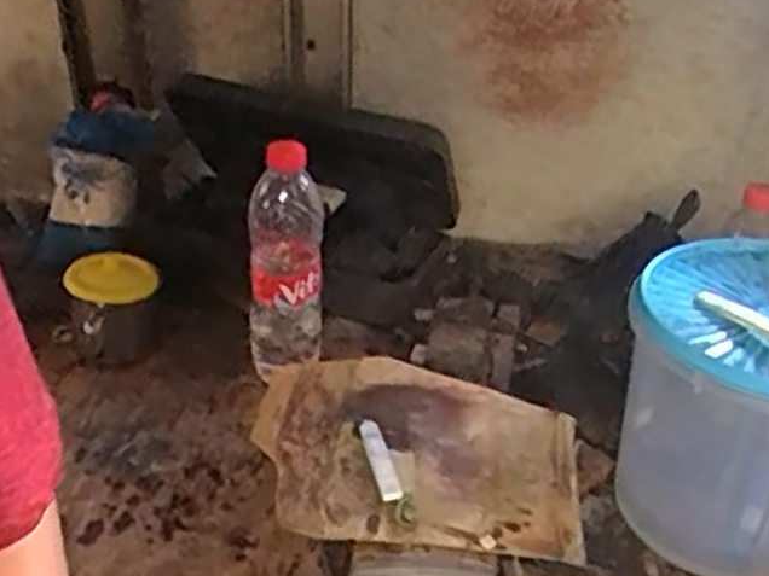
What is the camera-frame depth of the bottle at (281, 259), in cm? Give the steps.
Edge pixels: (285, 139), (285, 366)
Physical size across the line of sight: about 19.1 cm
Size in the image = 366 - 139 = 227 px
Focal length: about 950 px
Depth = focal length * physical size / size in the image = 950 * 19.1 / 227 = 79.9 cm
